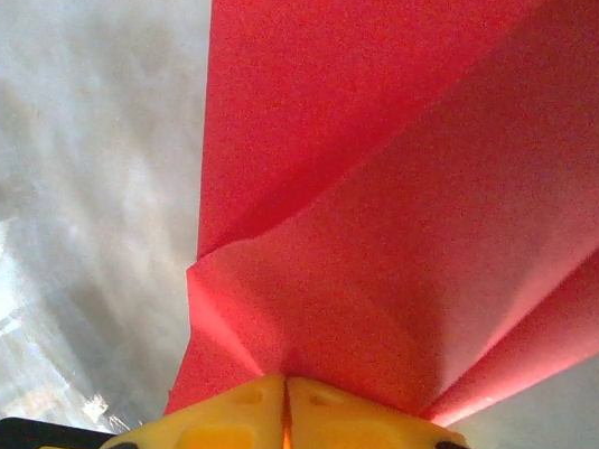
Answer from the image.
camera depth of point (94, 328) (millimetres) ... 147
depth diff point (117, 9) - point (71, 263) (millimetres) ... -53
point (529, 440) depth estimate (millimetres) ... 63
